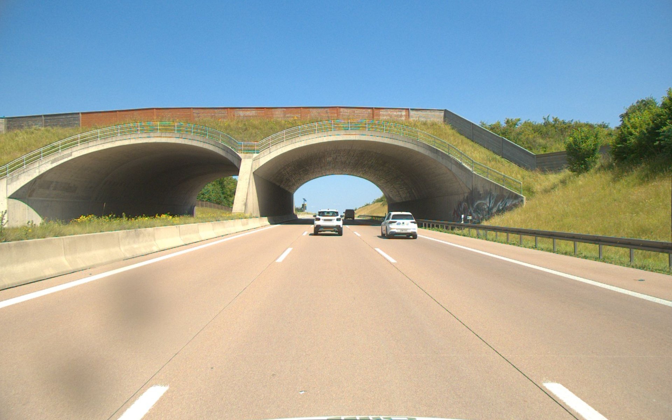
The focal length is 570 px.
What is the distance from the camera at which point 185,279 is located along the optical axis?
12.5 meters

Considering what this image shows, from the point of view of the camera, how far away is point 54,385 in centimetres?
497

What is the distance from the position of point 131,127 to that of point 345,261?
47.4 metres

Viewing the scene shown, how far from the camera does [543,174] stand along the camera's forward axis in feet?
171

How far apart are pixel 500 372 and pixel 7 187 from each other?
53849 mm

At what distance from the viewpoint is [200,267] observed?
1485 centimetres

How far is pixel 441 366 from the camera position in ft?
18.5

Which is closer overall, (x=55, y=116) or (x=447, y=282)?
(x=447, y=282)

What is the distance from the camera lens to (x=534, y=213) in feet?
122

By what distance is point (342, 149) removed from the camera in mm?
67244

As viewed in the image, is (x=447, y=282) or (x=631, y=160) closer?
(x=447, y=282)

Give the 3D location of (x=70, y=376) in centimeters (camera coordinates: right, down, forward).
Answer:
(-248, 148, 518)

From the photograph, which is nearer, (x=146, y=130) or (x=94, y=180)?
(x=146, y=130)

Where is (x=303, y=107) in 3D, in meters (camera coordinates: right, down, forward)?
(-4.14, -10.38, 62.52)

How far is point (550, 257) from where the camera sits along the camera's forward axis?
19.3 m

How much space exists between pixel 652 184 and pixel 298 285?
2490cm

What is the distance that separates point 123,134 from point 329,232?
35294 millimetres

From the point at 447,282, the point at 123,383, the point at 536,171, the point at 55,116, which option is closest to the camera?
the point at 123,383

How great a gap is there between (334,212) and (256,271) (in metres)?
18.3

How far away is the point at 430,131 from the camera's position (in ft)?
197

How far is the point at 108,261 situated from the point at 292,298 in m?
7.85

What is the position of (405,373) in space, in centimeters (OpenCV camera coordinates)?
(61, 151, 535)

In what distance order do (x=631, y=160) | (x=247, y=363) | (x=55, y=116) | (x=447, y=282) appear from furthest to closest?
(x=55, y=116) → (x=631, y=160) → (x=447, y=282) → (x=247, y=363)
